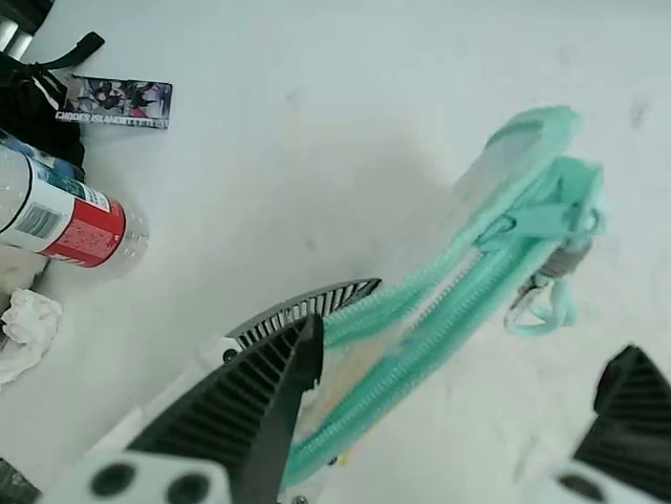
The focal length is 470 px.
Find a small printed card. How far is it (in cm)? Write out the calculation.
Pixel: (116, 101)
Edge pixels: (66, 97), (170, 106)
Span in the image = √((170 - 66)² + (106 - 97)²) = 104 px
True span ≈ 9.3 cm
Distance = focal length · true span / span in the image = 470 · 9.3 / 104 = 42.0 cm
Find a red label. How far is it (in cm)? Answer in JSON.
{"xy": [90, 232], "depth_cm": 35.8}
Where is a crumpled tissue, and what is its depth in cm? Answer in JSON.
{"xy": [26, 321], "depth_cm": 40.8}
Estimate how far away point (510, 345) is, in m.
0.315
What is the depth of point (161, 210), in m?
0.429
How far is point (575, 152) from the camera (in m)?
0.335
